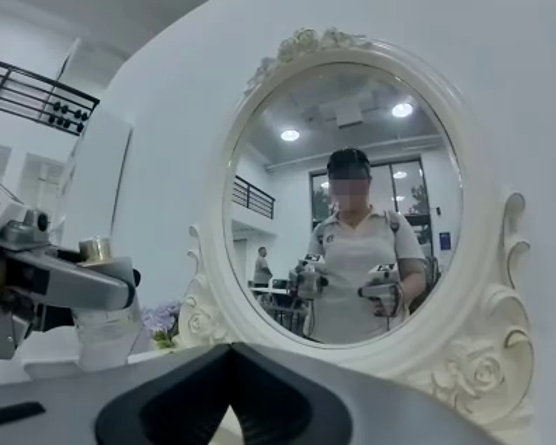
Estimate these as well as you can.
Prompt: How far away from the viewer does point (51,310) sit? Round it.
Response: 12 centimeters

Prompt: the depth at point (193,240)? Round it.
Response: 39 centimeters

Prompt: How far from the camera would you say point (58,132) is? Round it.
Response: 210 centimeters

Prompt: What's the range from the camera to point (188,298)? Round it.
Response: 35 centimeters

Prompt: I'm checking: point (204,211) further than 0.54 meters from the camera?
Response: no

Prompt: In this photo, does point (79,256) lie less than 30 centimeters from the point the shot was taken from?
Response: yes

